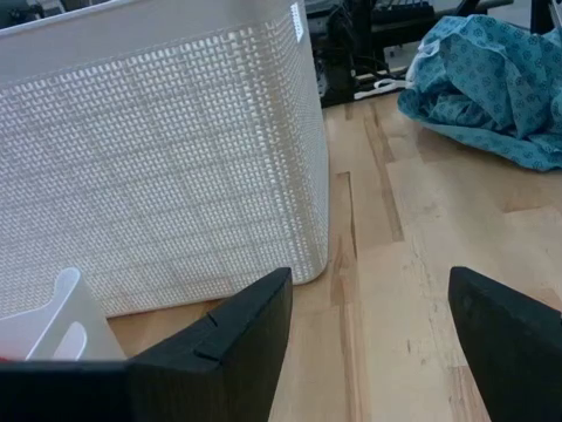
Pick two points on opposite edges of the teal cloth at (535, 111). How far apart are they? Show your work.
Actual size ≈ 13.4 cm
Endpoints: (529, 168), (545, 34)
Apparent size = sqrt((545 - 529)^2 + (168 - 34)^2) = 135 px
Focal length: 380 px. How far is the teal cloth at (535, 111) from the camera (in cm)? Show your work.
Depth = focal length * actual size / apparent size = 380 * 13.4 / 135 = 37.7 cm
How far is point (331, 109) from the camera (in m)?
0.700
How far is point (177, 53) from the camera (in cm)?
21.9
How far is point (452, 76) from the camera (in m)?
0.429
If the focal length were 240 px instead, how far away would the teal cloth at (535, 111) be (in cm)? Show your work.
Depth = focal length * actual size / apparent size = 240 * 13.4 / 135 = 23.8 cm
